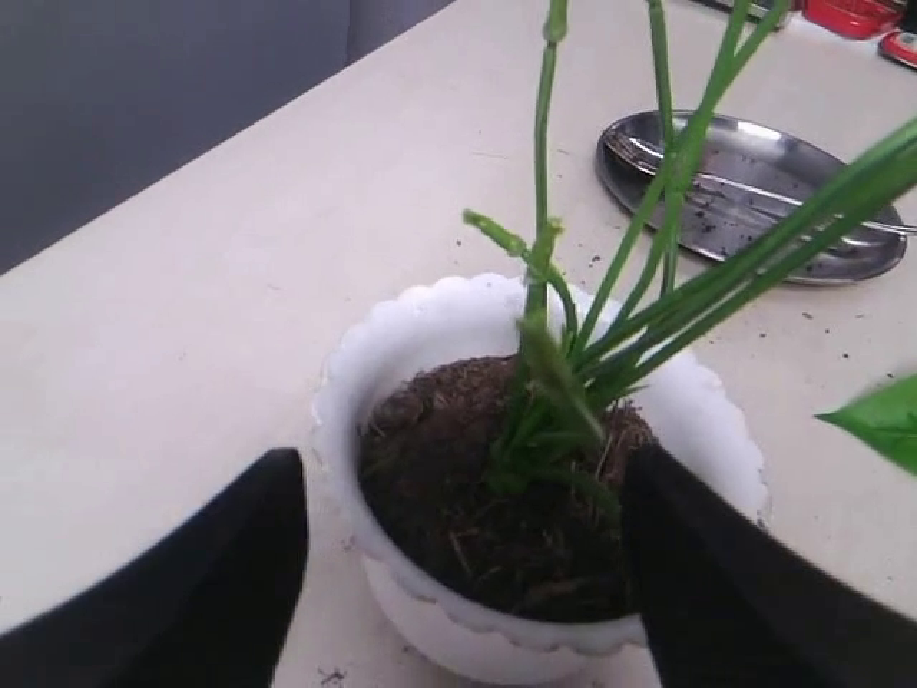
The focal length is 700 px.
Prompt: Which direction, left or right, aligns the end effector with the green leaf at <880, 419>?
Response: right

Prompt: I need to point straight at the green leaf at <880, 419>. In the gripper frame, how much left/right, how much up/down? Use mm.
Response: 198 millimetres right, 93 millimetres down

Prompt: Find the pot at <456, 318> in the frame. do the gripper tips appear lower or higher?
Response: lower

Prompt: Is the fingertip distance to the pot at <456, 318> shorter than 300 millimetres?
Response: yes

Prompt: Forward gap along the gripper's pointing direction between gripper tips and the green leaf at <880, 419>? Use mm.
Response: 195 millimetres

